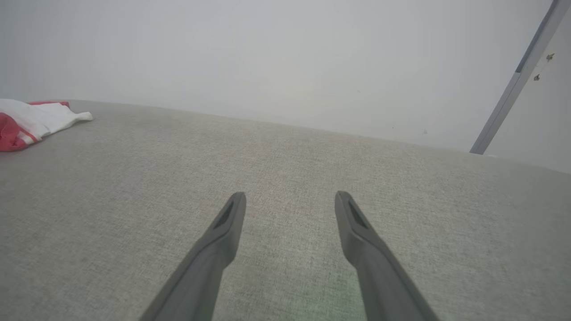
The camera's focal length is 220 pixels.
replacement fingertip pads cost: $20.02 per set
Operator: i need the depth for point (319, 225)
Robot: 7.0 inches
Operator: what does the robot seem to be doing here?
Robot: It's hard to tell from one frame, but the open gripper may be moving toward something to pick up.
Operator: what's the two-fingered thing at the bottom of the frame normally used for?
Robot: It's a gripper, used for grasping and picking things up.
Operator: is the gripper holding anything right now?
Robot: No, it's empty.
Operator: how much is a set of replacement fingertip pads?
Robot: $20.02 per set
